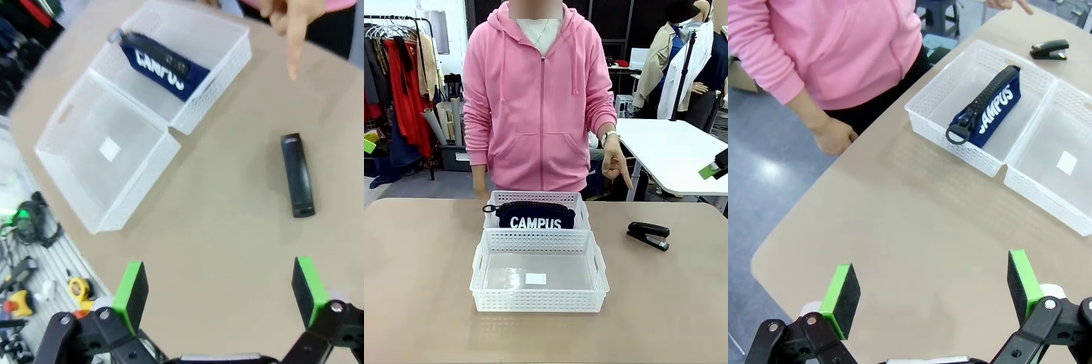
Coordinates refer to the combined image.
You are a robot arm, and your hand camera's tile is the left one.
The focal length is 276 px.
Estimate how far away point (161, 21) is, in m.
0.561
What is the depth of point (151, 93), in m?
0.529
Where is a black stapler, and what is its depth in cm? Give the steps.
Location: (298, 175)
Endpoints: (291, 133), (304, 217)
Size in pixels = sqrt((304 - 291)**2 + (217 - 133)**2) = 85 px
Physical size ~ 12.2 cm
Depth = focal length * physical size / size in pixels = 276 * 12.2 / 85 = 39.6 cm
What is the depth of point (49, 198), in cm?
58.0
